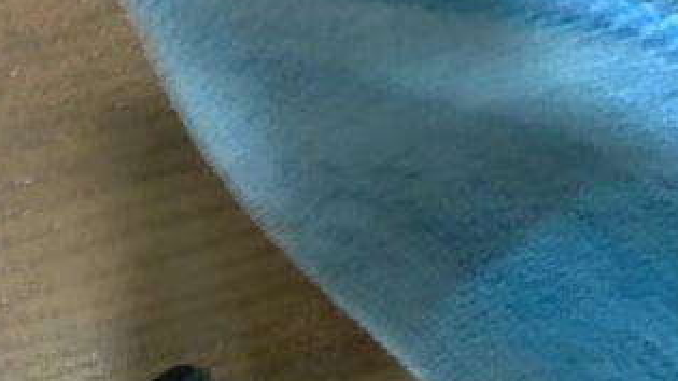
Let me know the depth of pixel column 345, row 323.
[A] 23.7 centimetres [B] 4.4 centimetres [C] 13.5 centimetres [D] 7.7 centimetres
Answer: C
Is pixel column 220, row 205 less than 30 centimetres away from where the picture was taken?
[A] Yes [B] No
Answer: A
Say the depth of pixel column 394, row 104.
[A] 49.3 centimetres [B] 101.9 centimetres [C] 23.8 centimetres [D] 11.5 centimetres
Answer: D
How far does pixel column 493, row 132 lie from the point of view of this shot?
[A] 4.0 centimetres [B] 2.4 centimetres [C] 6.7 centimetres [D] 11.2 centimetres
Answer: D
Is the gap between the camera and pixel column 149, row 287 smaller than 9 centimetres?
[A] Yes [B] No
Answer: B
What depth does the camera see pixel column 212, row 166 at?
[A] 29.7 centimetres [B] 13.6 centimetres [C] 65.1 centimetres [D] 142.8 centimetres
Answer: B
